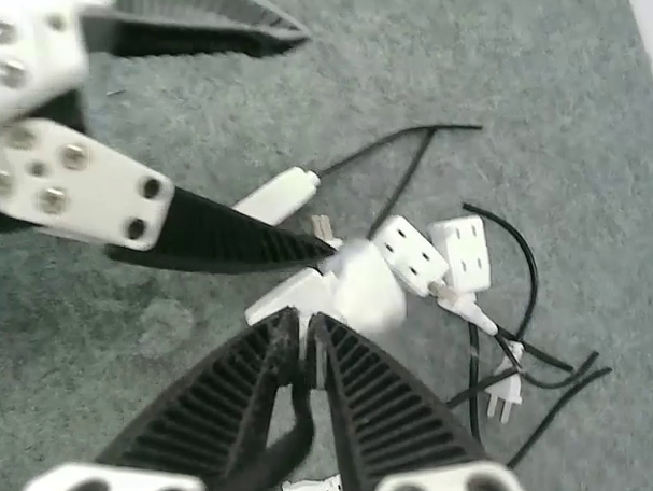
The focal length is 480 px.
- Please tell me the depth of the spot at x=169, y=156 as seen from the camera.
- Approximately 28.4 cm.
- What distance separates the spot at x=551, y=417 from the spot at x=150, y=201?
- Approximately 32.9 cm.
- how far is the spot at x=22, y=10 from the spot at x=139, y=81 in real life
- Approximately 19.5 cm.
- Estimate depth: the spot at x=350, y=45.
- Approximately 32.2 cm.
- Out of the spot at x=209, y=212 and the spot at x=22, y=10, which is closer in?
- The spot at x=22, y=10.
- Nearer to camera: the spot at x=551, y=417, or the spot at x=150, y=201?
- The spot at x=150, y=201.
